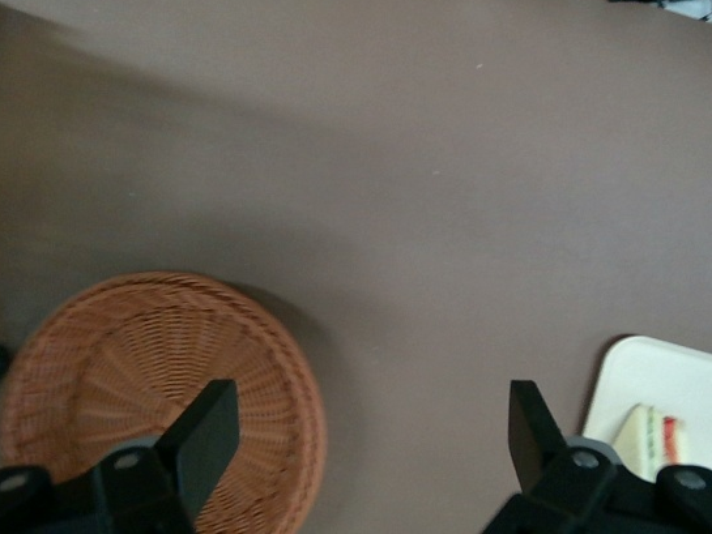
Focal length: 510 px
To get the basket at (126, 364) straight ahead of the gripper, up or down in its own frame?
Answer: To aim directly at the basket at (126, 364), the end effector must shift, in its own frame, down.
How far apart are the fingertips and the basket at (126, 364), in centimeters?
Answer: The fingertips are 42.9 centimeters from the basket at (126, 364).
